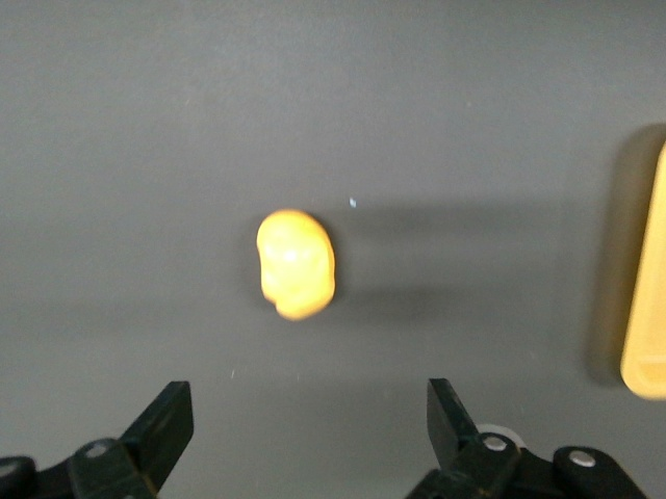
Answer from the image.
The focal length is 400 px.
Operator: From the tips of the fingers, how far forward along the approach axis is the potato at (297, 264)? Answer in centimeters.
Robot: Roughly 17.3 centimeters ahead of the tips.
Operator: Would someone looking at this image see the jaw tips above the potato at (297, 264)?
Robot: No.
